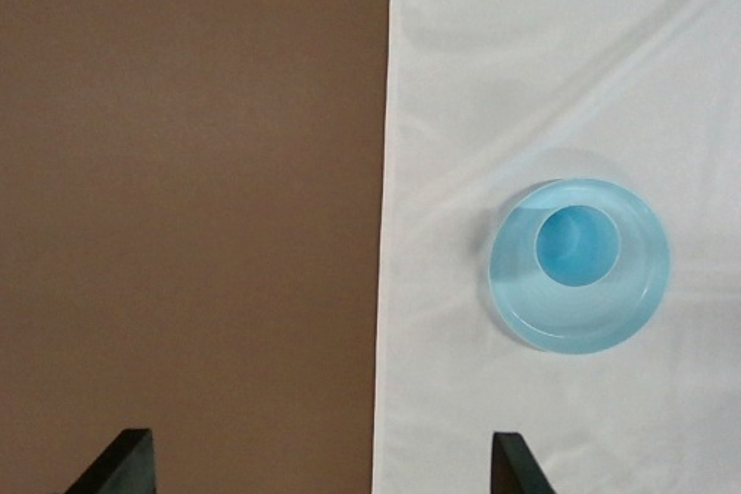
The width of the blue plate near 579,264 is 185 millimeters.
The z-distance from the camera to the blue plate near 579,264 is 579 millimeters.
